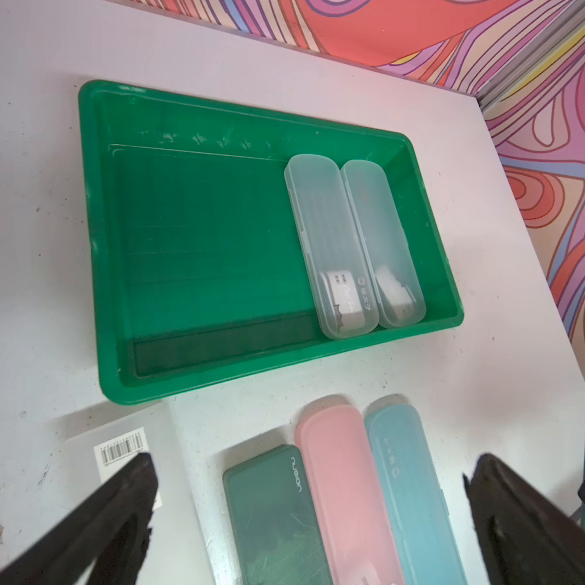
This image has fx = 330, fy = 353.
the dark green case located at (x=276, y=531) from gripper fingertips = 22.5cm
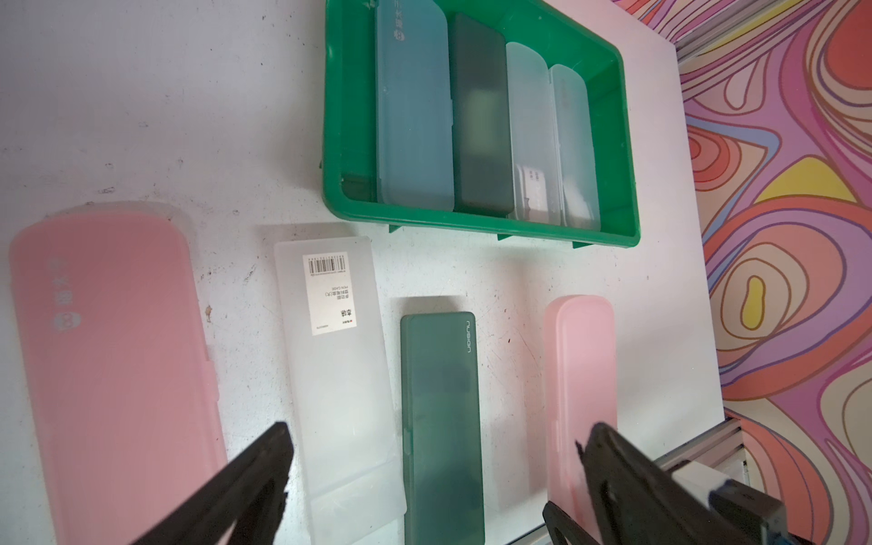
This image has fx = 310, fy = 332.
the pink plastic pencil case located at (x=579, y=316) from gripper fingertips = 21.5cm
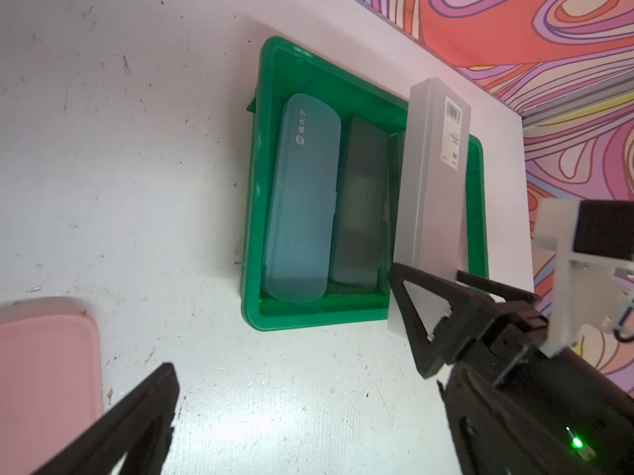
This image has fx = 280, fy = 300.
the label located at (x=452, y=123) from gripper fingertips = 25.8cm
